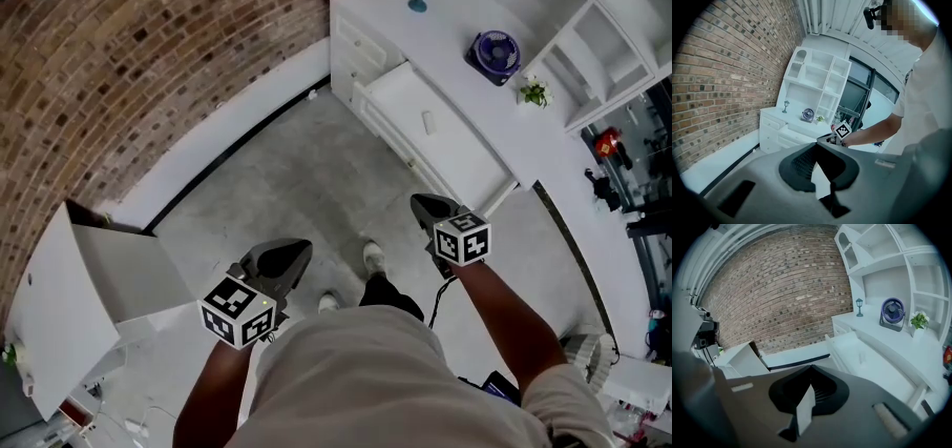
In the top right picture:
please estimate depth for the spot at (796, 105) 1314 mm
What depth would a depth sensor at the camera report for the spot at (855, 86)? 1546 mm
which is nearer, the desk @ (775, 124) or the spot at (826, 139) the spot at (826, 139)
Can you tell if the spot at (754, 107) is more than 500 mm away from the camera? yes
